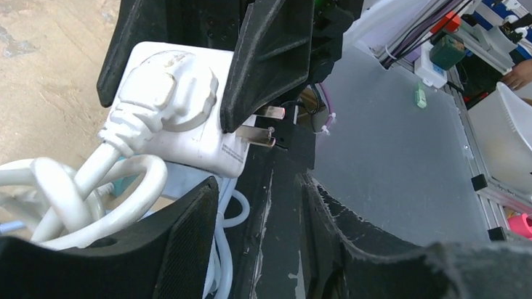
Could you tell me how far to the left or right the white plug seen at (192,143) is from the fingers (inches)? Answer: 1.1 to the left
